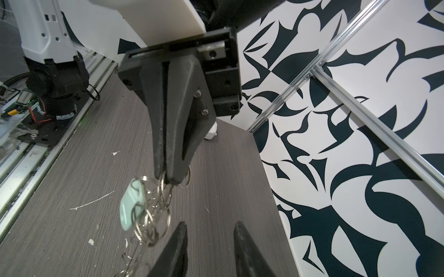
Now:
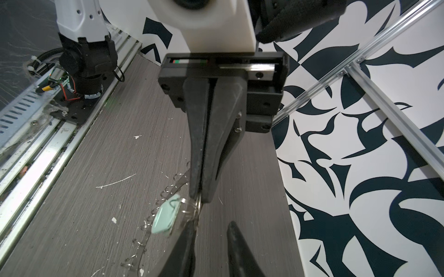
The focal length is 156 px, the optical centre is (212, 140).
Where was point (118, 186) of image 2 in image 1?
[95, 205]
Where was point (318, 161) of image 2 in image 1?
[298, 158]
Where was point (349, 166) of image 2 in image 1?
[325, 159]
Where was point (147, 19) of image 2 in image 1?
[121, 40]
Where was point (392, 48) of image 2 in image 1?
[346, 51]
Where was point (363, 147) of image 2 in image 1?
[335, 140]
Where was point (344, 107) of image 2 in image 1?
[314, 106]
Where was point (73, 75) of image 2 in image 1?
[41, 96]
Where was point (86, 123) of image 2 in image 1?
[59, 144]
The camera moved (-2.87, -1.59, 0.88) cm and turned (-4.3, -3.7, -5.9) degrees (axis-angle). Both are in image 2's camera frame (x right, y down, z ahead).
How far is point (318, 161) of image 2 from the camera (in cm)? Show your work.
In image 1: (298, 158)
Lens distortion: small
Corrected for the turn = (298, 158) rotated by (4.3, 3.7, 5.9) degrees = (309, 156)
Parallax in x = 309 - 318 = -9 px, too small to triangulate
Estimated depth: about 62.4 cm
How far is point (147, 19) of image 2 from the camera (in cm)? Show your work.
In image 1: (121, 40)
Lens distortion: small, but non-square pixels can throw off triangulation
Estimated depth: about 55.7 cm
